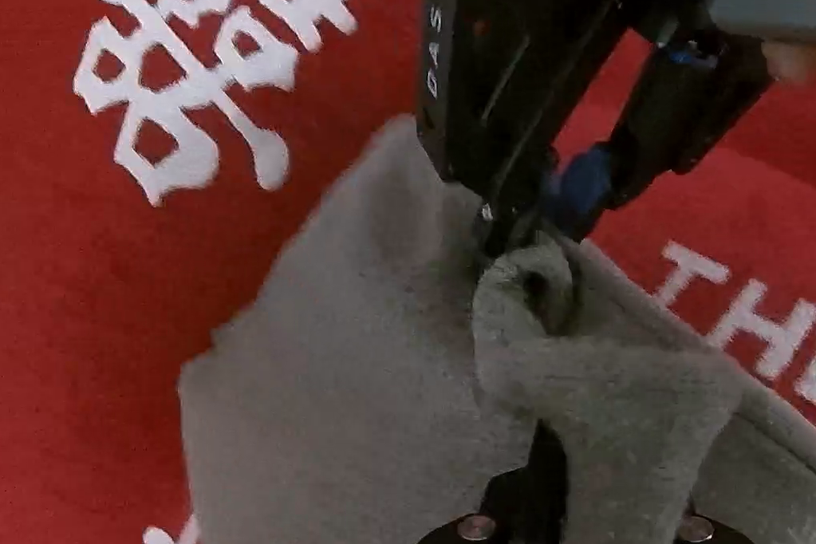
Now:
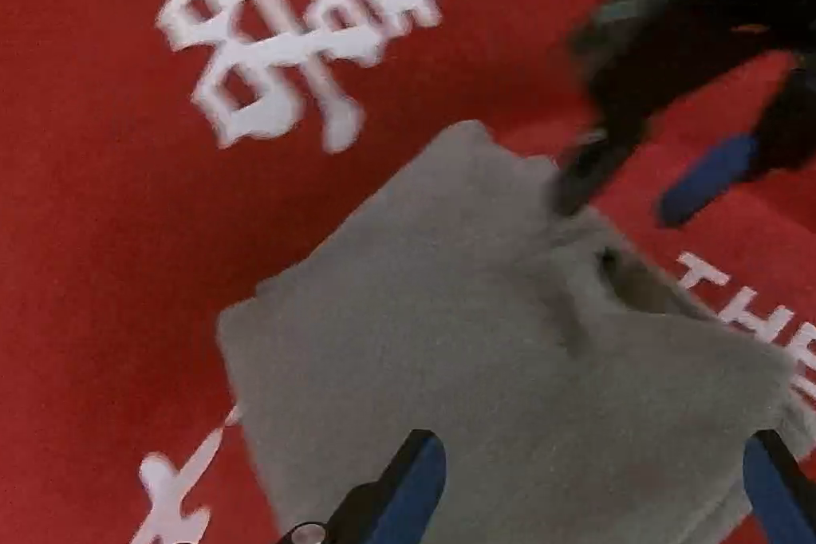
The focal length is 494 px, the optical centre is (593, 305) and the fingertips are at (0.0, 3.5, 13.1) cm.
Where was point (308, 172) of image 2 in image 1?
[243, 212]
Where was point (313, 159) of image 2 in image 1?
[246, 196]
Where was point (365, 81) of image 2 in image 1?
[286, 105]
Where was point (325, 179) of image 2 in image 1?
[262, 215]
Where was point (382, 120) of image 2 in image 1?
[310, 142]
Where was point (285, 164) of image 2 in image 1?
[219, 208]
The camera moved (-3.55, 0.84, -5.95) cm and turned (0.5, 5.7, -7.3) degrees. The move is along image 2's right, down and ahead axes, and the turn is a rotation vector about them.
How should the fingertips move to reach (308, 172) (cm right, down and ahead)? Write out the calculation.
In image 1: (243, 212)
Lens distortion: too large to triangulate
Depth: about 27.3 cm
Right of the camera: about -18.5 cm
Down from the camera: about -8.6 cm
Offset = (right, down, depth) - fingertips = (-18.5, -8.6, 27.3) - (0.0, 3.5, 13.1) = (-18.5, -12.1, 14.2) cm
Between the fingers? no
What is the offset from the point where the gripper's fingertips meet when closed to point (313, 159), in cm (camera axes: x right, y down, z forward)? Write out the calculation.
In image 1: (246, 196)
Lens distortion: too large to triangulate
Depth: about 27.2 cm
Right of the camera: about -18.0 cm
Down from the camera: about -9.5 cm
Offset = (right, down, depth) - fingertips = (-18.0, -9.5, 27.2) - (0.0, 3.5, 13.1) = (-18.0, -13.0, 14.1) cm
Between the fingers? no
